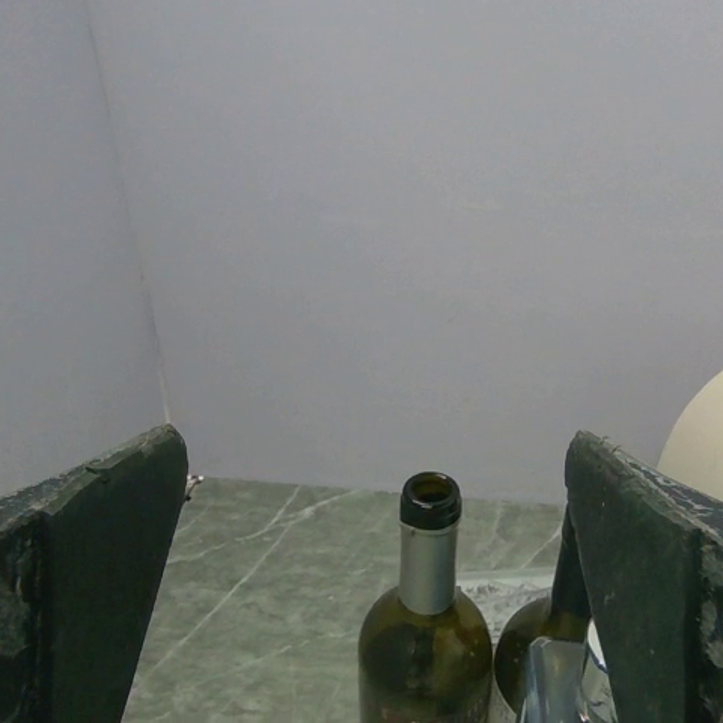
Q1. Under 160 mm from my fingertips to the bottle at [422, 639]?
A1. nope

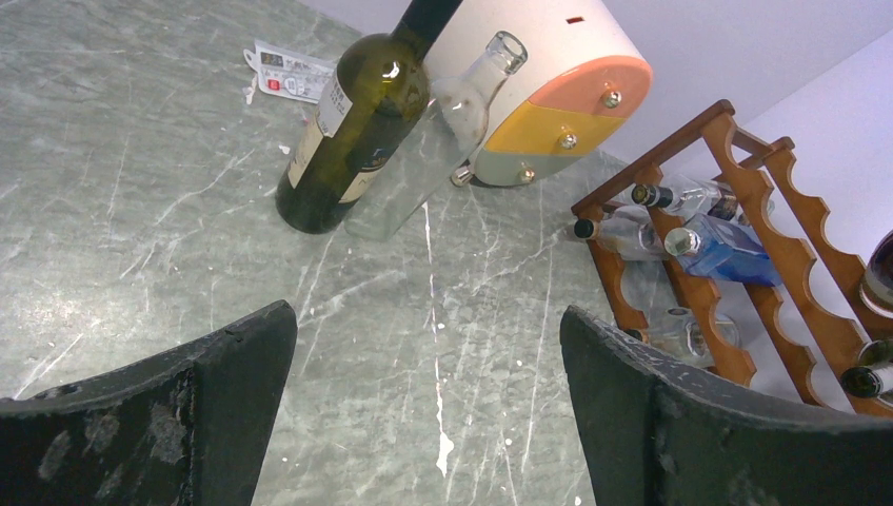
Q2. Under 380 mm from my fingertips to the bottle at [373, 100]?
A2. yep

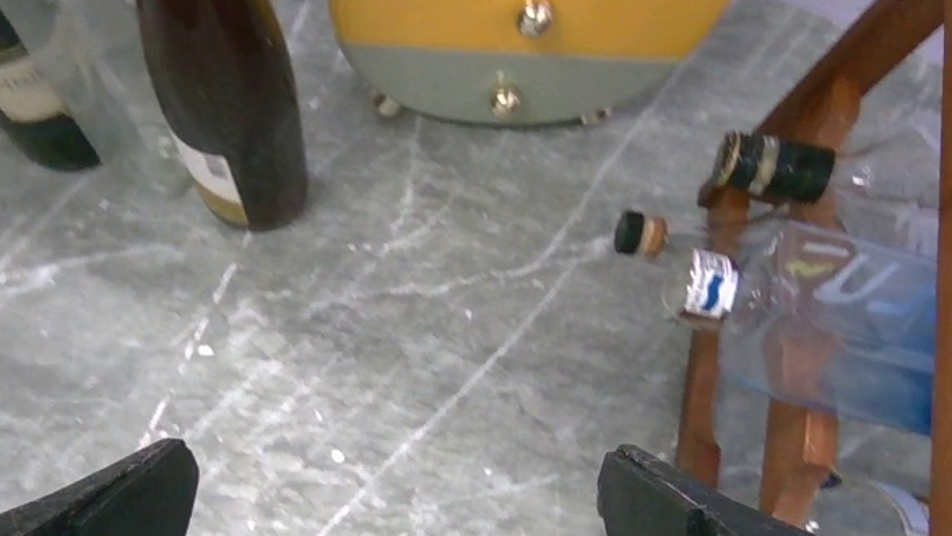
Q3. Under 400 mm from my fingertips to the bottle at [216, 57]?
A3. yep

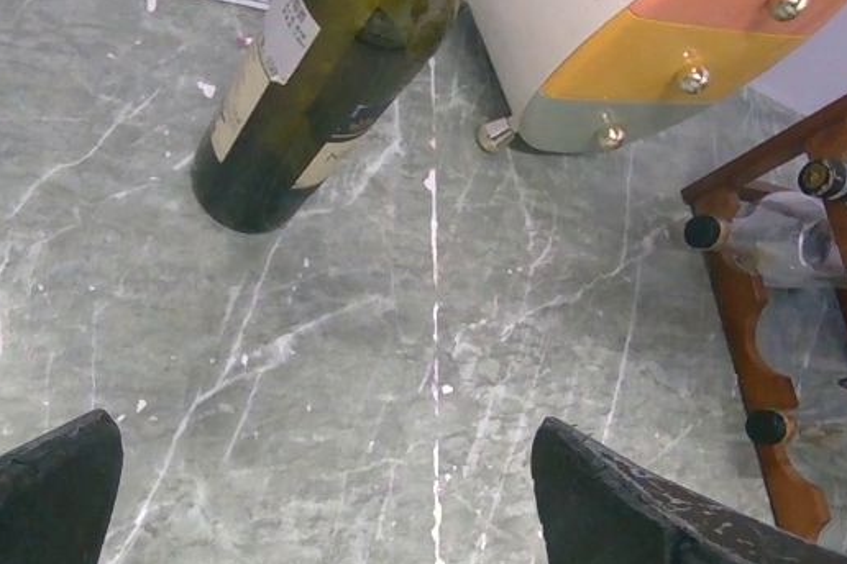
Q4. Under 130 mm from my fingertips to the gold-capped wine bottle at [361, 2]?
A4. nope

